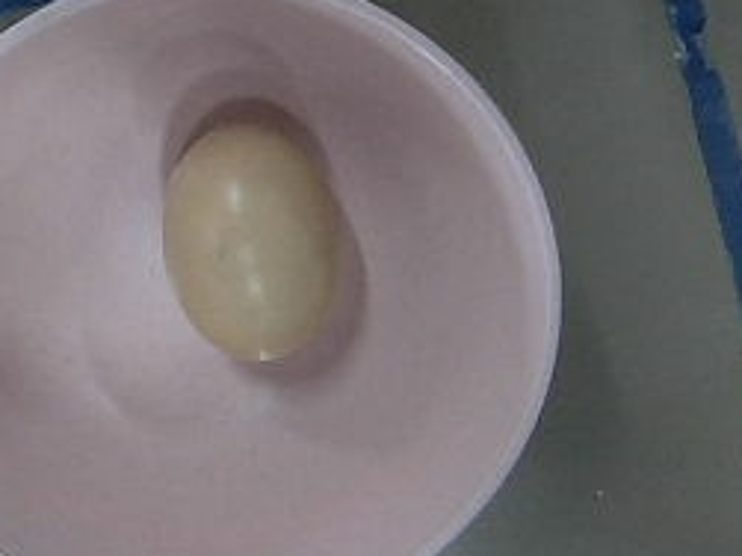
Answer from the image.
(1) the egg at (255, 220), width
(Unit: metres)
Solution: 0.042 m.
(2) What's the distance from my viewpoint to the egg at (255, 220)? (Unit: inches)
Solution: 12.6 in.
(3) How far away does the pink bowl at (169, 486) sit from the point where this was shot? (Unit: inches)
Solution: 13.5 in.
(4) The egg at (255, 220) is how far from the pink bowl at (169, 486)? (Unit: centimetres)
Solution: 7.3 cm.
